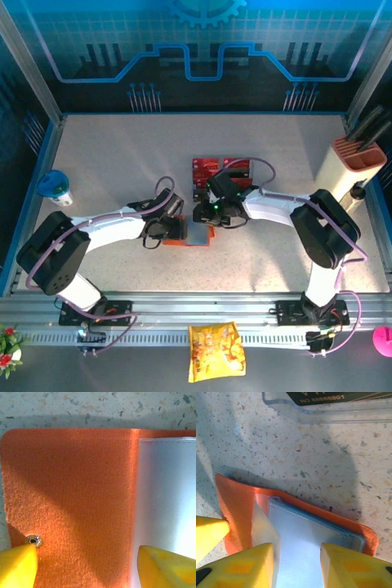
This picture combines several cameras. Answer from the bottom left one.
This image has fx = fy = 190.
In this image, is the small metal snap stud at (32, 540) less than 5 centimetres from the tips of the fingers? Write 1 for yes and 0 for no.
1

